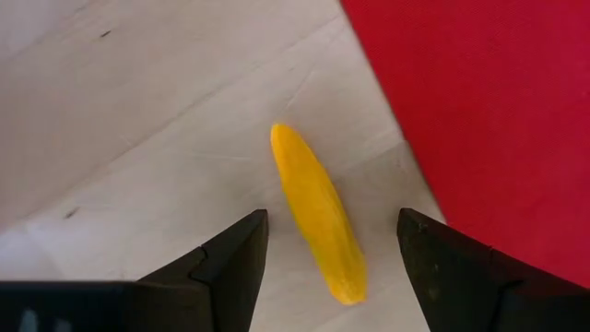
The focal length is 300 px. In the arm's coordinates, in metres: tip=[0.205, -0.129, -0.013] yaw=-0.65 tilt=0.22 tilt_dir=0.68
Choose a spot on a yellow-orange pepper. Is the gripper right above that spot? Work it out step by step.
Yellow-orange pepper: pixel (315, 211)
Going straight down, the gripper lands at: (325, 221)
Gap right in the picture ≈ -0.005 m
Gap up in the picture ≈ 0.008 m
Picture right, in the arm's axes = (cos(yaw), sin(yaw)) = (cos(-0.65), sin(-0.65)) = (0.796, -0.605)
Picture up, in the arm's axes = (-sin(yaw), cos(yaw)) = (0.605, 0.796)
Move = gap right × picture right + gap up × picture up = -0.005 × (0.796, -0.605) + 0.008 × (0.605, 0.796) = (0.001, 0.009) m
Target = tip + move = (0.205, -0.129) + (0.001, 0.009) = (0.206, -0.120) m
Distance to move = √(0.001² + 0.009²) = 0.009 m
Lined up (within 0.02 m)? 0.009 < 0.02, so yes
